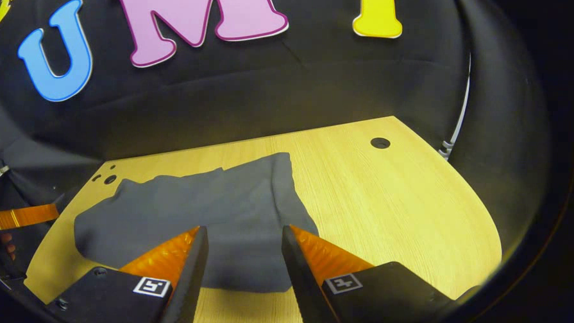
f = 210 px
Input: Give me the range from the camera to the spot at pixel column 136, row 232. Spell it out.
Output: Thirty-three centimetres
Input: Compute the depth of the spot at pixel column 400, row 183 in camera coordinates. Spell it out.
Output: Forty centimetres
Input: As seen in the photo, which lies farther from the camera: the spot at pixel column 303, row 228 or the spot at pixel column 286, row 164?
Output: The spot at pixel column 286, row 164
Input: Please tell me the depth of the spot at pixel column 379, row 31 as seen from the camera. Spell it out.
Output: Thirty-nine centimetres
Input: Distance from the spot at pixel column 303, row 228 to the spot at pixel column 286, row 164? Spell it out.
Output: Twenty centimetres
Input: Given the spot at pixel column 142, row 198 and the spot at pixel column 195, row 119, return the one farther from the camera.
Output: The spot at pixel column 195, row 119
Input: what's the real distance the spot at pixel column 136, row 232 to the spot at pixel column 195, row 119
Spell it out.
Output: Thirty-six centimetres
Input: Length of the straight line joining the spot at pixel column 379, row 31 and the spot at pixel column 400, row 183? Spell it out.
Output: Forty-one centimetres
